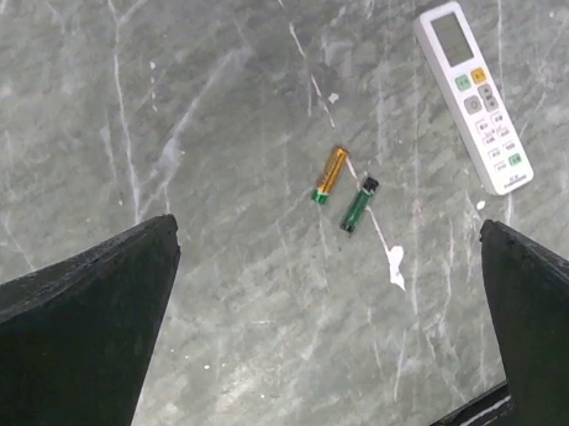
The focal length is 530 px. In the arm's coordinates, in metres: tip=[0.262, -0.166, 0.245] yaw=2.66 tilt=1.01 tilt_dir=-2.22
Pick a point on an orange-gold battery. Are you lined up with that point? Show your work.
Orange-gold battery: at (336, 161)
Going straight down, the gripper lands at: (253, 225)
Gap right in the image ≈ 0.057 m
Gap up in the image ≈ 0.047 m
Image right, in the arm's axes = (cos(yaw), sin(yaw)) = (cos(2.66), sin(2.66)) = (-0.886, 0.463)
Image up, in the arm's axes = (-sin(yaw), cos(yaw)) = (-0.463, -0.886)
Move = gap right * image right + gap up * image up = 0.057 * (-0.886, 0.463) + 0.047 * (-0.463, -0.886) = (-0.072, -0.015) m
Target = tip + move = (0.262, -0.166) + (-0.072, -0.015) = (0.190, -0.181) m
Distance to move = sqrt((-0.072)^2 + (-0.015)^2) = 0.074 m
Lined up (within 0.02 m)? 0.074 >= 0.02, so no
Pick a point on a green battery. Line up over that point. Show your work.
Green battery: at (369, 185)
Going straight down, the gripper lands at: (253, 225)
Gap right in the image ≈ 0.083 m
Gap up in the image ≈ 0.030 m
Image right, in the arm's axes = (cos(yaw), sin(yaw)) = (cos(2.66), sin(2.66)) = (-0.886, 0.463)
Image up, in the arm's axes = (-sin(yaw), cos(yaw)) = (-0.463, -0.886)
Move = gap right * image right + gap up * image up = 0.083 * (-0.886, 0.463) + 0.030 * (-0.463, -0.886) = (-0.087, 0.012) m
Target = tip + move = (0.262, -0.166) + (-0.087, 0.012) = (0.175, -0.154) m
Distance to move = sqrt((-0.087)^2 + 0.012^2) = 0.088 m
Lined up already (within 0.02 m)? 0.088 >= 0.02, so no
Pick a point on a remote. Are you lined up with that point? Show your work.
Remote: at (442, 29)
Going straight down, the gripper lands at: (253, 225)
Gap right in the image ≈ 0.133 m
Gap up in the image ≈ 0.147 m
Image right, in the arm's axes = (cos(yaw), sin(yaw)) = (cos(2.66), sin(2.66)) = (-0.886, 0.463)
Image up, in the arm's axes = (-sin(yaw), cos(yaw)) = (-0.463, -0.886)
Move = gap right * image right + gap up * image up = 0.133 * (-0.886, 0.463) + 0.147 * (-0.463, -0.886) = (-0.186, -0.069) m
Target = tip + move = (0.262, -0.166) + (-0.186, -0.069) = (0.076, -0.235) m
Distance to move = sqrt((-0.186)^2 + (-0.069)^2) = 0.198 m
Lined up (within 0.02 m)? 0.198 >= 0.02, so no
